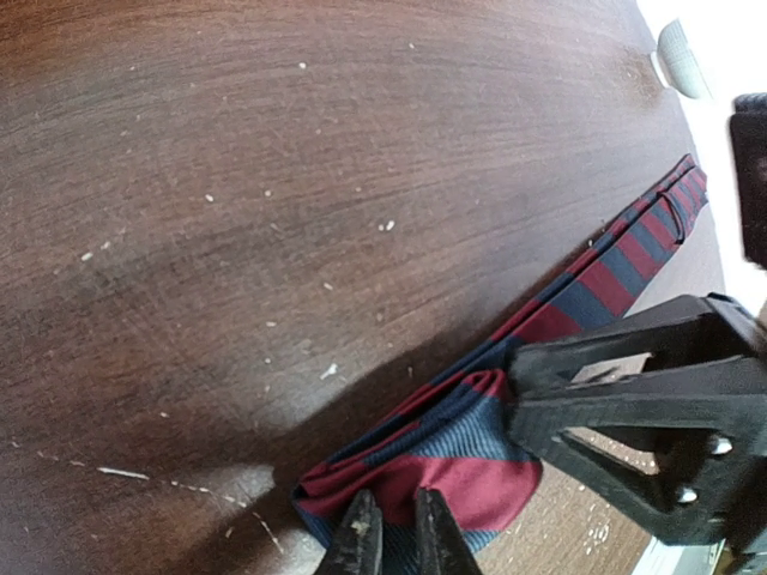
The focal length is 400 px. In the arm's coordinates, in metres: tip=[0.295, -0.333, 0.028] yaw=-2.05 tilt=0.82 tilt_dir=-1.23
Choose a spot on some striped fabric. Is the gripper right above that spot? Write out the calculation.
Striped fabric: pixel (440, 442)
Going straight down, the gripper lands at: (398, 504)
Gap right in the image ≈ 0.012 m
Gap up in the image ≈ 0.015 m
Image right, in the arm's axes = (cos(yaw), sin(yaw)) = (cos(-2.05), sin(-2.05)) = (-0.461, -0.887)
Image up, in the arm's axes = (-sin(yaw), cos(yaw)) = (0.887, -0.461)
Move = gap right × image right + gap up × image up = 0.012 × (-0.461, -0.887) + 0.015 × (0.887, -0.461) = (0.008, -0.018) m
Goal = tip + move = (0.295, -0.333) + (0.008, -0.018) = (0.303, -0.351) m
Length of the move = √(0.008² + (-0.018)²) = 0.01970 m
Lined up (within 0.02 m)? 0.01970 < 0.02, so yes
